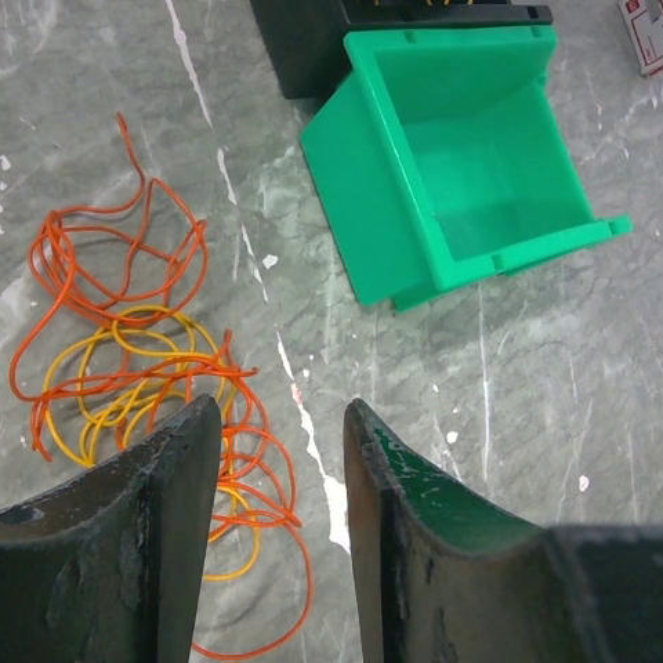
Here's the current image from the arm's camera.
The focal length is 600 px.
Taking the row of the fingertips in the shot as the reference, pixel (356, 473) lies below it.
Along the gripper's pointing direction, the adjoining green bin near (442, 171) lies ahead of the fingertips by 23.4 centimetres.
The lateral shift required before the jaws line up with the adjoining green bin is 8.9 centimetres to the right.
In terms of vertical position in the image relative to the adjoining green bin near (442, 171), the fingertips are further down.
